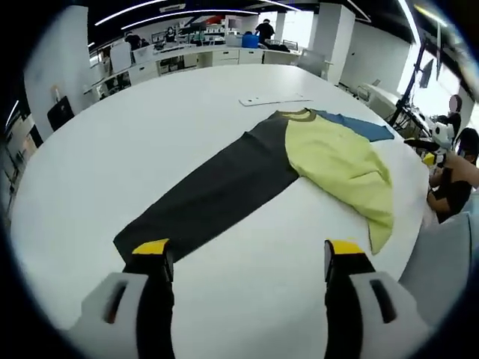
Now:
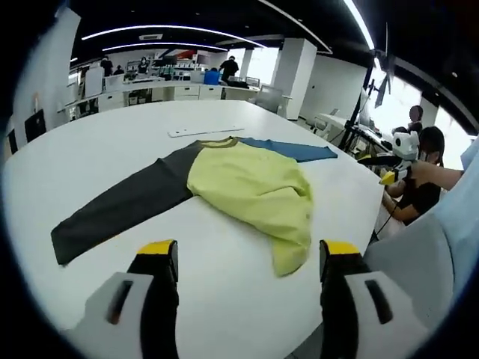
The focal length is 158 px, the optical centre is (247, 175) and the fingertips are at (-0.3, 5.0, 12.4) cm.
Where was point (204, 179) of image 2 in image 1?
[304, 158]
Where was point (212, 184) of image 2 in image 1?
[313, 164]
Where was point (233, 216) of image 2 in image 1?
[341, 199]
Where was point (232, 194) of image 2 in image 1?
[334, 177]
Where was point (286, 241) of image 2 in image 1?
[380, 224]
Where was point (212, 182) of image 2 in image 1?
[312, 162]
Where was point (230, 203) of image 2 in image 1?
[335, 186]
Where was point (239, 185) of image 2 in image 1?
[335, 166]
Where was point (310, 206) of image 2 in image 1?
[391, 190]
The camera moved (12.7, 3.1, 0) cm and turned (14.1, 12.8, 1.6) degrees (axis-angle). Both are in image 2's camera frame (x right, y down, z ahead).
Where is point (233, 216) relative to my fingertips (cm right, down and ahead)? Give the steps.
Match in image 1: (341, 199)
Lens distortion: too large to triangulate
Depth ≈ 24.4 cm
Right of the camera ≈ -2.1 cm
Down from the camera ≈ 6.5 cm
From the fingertips = (right, down, depth) − fingertips = (-2.1, 6.5, 24.4) − (-0.3, 5.0, 12.4) = (-1.8, 1.5, 12.0) cm
Between the fingers? no
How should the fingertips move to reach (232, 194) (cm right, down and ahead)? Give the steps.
Match in image 1: (334, 177)
Lens distortion: too large to triangulate
Depth ≈ 26.2 cm
Right of the camera = (x − centre x) × depth / focal length = (232 − 247) × 26.2 / 158 = -2.5 cm
Down from the camera = (y − centre y) × depth / focal length = (194 − 175) × 26.2 / 158 = 3.2 cm
From the fingertips = (right, down, depth) − fingertips = (-2.5, 3.2, 26.2) − (-0.3, 5.0, 12.4) = (-2.2, -1.8, 13.8) cm
Between the fingers? no
